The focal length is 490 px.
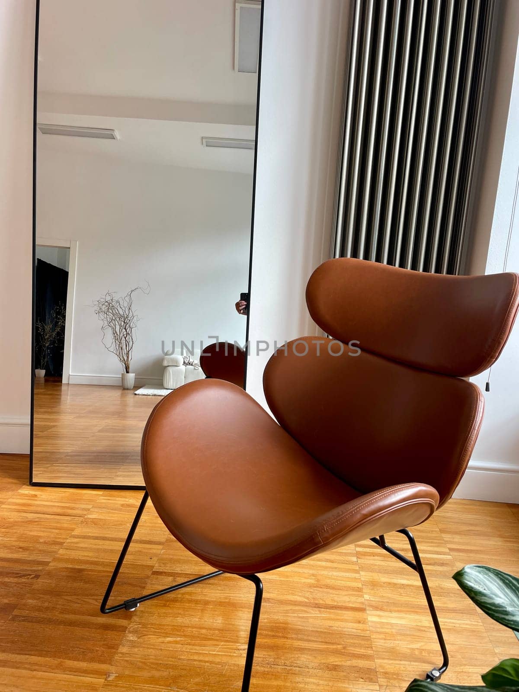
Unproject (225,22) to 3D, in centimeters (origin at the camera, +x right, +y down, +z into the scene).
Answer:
(-14, -131, 198)

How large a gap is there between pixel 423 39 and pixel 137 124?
1.20 metres

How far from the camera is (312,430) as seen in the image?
141 cm

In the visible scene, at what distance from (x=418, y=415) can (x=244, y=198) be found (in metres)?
1.26

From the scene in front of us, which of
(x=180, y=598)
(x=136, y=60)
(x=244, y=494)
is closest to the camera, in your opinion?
(x=244, y=494)

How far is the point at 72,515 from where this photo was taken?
181cm

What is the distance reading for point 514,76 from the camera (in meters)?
1.88

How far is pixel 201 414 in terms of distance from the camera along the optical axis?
1.31m

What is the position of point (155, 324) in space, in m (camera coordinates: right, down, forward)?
(-0.44, -0.09, 2.05)

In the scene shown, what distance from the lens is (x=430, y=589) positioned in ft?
4.87

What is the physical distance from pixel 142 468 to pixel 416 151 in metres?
1.70

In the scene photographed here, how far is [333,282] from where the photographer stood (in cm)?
144

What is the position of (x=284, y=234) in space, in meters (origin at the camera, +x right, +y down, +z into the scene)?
(0.11, -0.49, 2.15)

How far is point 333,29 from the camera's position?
2.04 metres

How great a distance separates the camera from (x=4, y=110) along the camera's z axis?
2076 millimetres

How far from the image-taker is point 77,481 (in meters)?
2.06

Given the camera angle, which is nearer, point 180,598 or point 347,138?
point 180,598

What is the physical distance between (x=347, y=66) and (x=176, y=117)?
733 mm

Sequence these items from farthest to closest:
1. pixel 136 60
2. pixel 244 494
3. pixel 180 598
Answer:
pixel 136 60, pixel 180 598, pixel 244 494

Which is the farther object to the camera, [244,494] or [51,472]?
[51,472]

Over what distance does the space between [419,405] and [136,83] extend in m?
1.68

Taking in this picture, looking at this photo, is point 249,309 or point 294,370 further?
point 249,309

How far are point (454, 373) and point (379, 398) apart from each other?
0.22m
